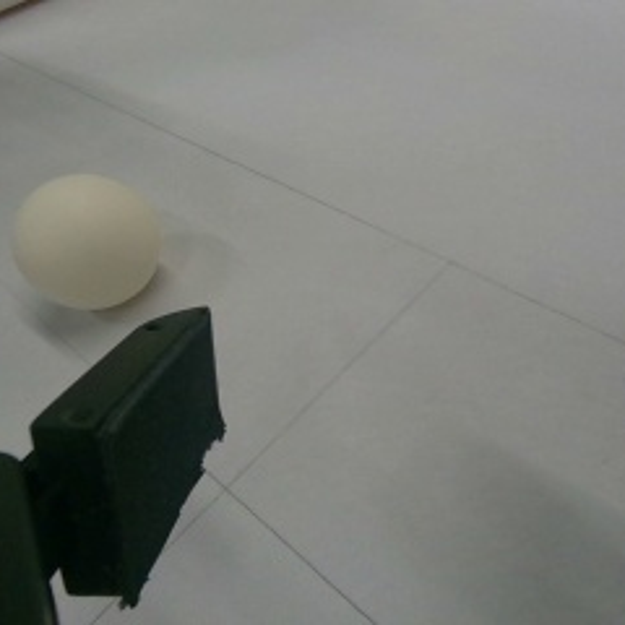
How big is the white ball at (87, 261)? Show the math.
Real size ≈ 3.8 cm
Edge pixels: (87, 175), (87, 308)
Apparent size = 308 - 175 = 133 px
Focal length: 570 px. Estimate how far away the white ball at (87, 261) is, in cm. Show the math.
Distance from the camera = focal length · real size / apparent size = 570 · 3.8 / 133 = 16.3 cm
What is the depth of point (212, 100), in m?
0.264
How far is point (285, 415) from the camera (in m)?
0.147
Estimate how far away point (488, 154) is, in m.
0.213
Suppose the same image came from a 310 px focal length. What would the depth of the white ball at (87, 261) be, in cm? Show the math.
Distance from the camera = focal length · real size / apparent size = 310 · 3.8 / 133 = 8.9 cm
